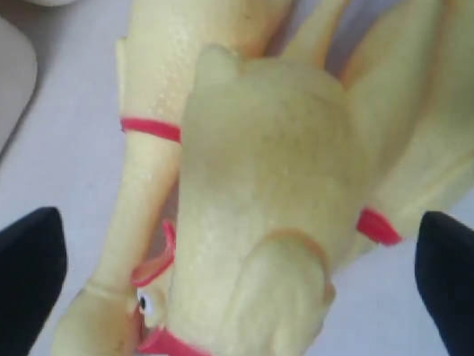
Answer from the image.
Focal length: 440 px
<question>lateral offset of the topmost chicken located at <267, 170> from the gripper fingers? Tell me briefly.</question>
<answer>Roughly 0.8 cm to the right.</answer>
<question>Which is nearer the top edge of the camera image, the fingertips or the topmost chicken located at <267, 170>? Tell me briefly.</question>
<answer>The topmost chicken located at <267, 170> is closer to the top edge than the fingertips.</answer>
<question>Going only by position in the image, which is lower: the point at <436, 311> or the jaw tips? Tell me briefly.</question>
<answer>The point at <436, 311> is lower in the image.</answer>
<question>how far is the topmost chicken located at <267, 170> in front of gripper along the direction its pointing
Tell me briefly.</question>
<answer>About 3.0 cm, forward only.</answer>
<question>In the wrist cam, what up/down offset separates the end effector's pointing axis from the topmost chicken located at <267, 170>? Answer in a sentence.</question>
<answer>Move 0.6 cm up.</answer>
